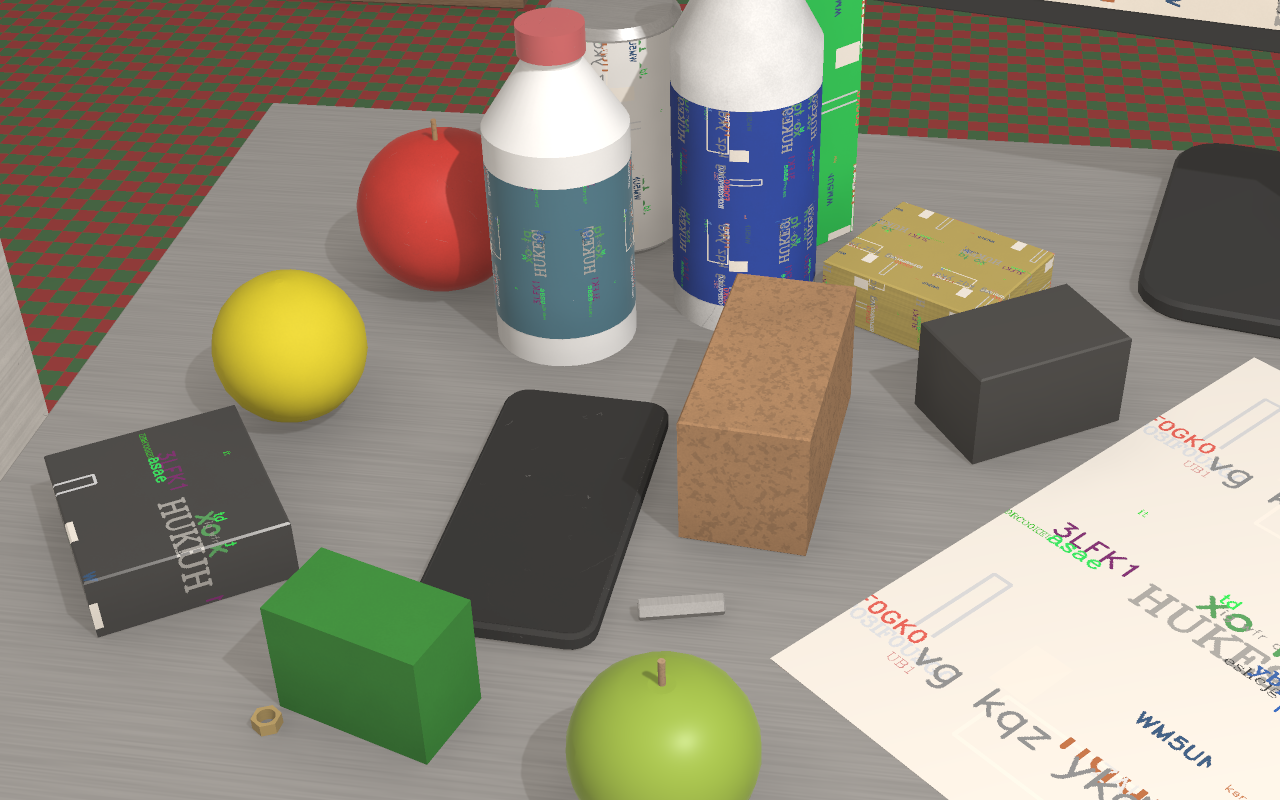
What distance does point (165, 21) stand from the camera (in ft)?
11.250

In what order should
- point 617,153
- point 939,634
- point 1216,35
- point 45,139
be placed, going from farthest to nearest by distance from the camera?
1. point 45,139
2. point 1216,35
3. point 617,153
4. point 939,634

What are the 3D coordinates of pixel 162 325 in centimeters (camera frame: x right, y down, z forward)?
(-22.9, -3.6, 85.0)

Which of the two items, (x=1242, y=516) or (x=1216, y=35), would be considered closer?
(x=1242, y=516)

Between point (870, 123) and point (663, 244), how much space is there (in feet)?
7.162

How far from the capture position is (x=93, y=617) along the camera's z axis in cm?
66.8

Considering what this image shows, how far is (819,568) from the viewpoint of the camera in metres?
0.697

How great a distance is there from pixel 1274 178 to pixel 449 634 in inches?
21.12

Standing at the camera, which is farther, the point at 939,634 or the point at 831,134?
the point at 831,134

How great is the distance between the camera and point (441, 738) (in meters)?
0.623

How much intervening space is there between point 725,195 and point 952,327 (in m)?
0.118

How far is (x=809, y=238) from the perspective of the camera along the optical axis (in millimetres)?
818

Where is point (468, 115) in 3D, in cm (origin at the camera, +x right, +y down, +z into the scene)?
(-9.9, -16.4, 102.0)

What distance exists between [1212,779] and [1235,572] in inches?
4.36

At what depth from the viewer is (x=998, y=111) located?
119.52 inches

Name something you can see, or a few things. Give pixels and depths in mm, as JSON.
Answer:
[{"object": "box", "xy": [766, 414], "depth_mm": 681}, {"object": "nut", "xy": [265, 715], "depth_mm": 637}]

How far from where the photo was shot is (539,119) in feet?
2.460

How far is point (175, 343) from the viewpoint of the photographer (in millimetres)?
837
